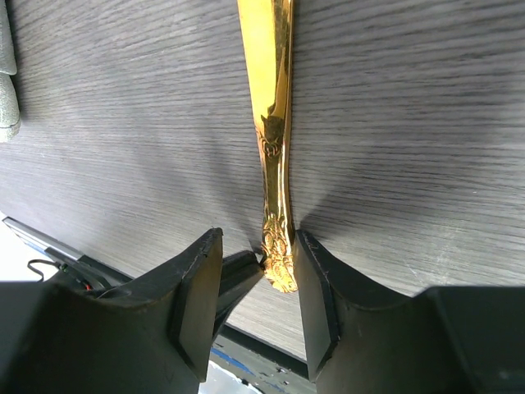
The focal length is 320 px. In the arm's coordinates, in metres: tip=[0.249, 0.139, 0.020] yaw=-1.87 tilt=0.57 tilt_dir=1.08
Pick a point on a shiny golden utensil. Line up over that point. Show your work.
Shiny golden utensil: at (265, 18)
Where the gripper would land: (264, 227)
Error right in the image ≈ 0.001 m
Error up in the image ≈ 0.090 m
Image right, in the arm's axes = (cos(yaw), sin(yaw)) = (cos(-1.87), sin(-1.87)) = (-0.295, -0.956)
Image up, in the arm's axes = (-sin(yaw), cos(yaw)) = (0.956, -0.295)
Move = error right × image right + error up × image up = 0.001 × (-0.295, -0.956) + 0.090 × (0.956, -0.295) = (0.086, -0.028) m
Goal = tip + move = (0.249, 0.139) + (0.086, -0.028) = (0.335, 0.111) m
Distance to move = √(0.086² + (-0.028)²) = 0.090 m
Already lined up (within 0.02 m)? 0.090 ≥ 0.02, so no
